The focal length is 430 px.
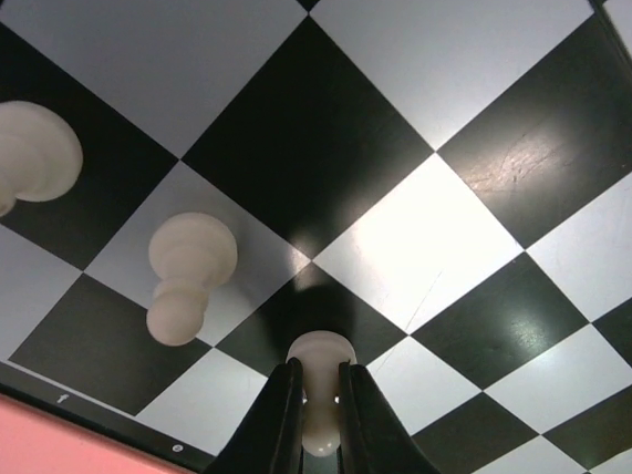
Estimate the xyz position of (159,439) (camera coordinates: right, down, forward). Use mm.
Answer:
(-41, 53, 113)

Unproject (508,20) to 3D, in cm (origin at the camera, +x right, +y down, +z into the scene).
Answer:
(3.0, -3.3, 6.6)

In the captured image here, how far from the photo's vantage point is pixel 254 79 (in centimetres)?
6.8

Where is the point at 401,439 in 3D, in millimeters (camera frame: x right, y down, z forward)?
(12, 29, 62)

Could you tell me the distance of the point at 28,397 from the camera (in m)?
0.10

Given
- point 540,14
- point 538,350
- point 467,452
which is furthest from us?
point 467,452

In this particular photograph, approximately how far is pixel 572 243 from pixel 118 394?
0.355ft

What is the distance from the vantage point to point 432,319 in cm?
9.8

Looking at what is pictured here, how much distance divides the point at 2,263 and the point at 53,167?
0.097 ft

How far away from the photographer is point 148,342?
0.312ft

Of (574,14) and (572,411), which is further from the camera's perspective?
(572,411)

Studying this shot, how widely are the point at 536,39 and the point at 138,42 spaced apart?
0.06 meters

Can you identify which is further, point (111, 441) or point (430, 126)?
point (111, 441)

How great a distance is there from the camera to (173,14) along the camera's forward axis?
62 millimetres

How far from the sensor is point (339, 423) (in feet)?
0.28

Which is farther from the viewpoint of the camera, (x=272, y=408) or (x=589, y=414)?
(x=589, y=414)

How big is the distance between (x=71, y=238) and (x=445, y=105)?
0.234 feet

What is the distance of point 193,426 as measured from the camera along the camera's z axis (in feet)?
0.37

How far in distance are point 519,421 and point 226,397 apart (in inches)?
3.25

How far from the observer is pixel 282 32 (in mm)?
64

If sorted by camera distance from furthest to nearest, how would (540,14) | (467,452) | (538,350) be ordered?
(467,452), (538,350), (540,14)

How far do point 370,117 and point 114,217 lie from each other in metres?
0.05

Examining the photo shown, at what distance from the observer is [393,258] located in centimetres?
8.8
